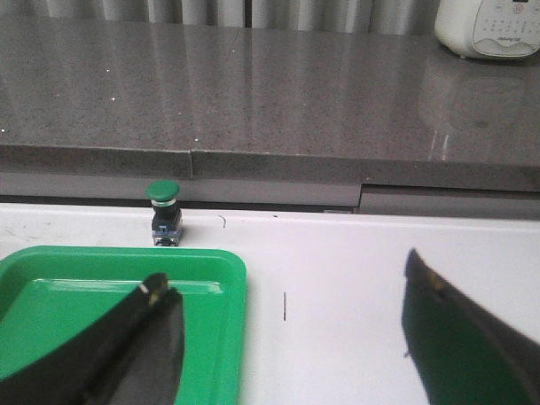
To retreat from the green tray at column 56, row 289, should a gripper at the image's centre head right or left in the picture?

right

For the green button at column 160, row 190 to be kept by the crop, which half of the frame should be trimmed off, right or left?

right

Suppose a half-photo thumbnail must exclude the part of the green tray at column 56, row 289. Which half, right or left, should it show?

right

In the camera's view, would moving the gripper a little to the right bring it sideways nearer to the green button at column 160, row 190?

no

